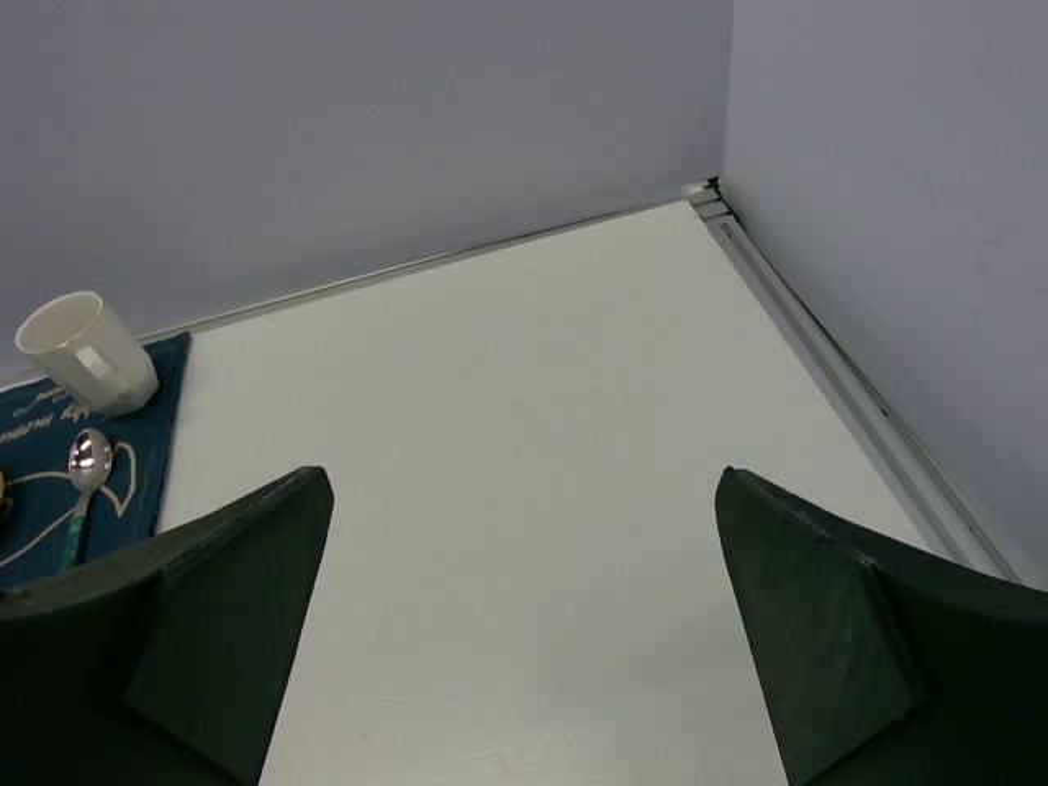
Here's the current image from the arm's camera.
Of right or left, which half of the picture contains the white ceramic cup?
left
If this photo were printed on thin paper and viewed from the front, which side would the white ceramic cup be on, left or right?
left
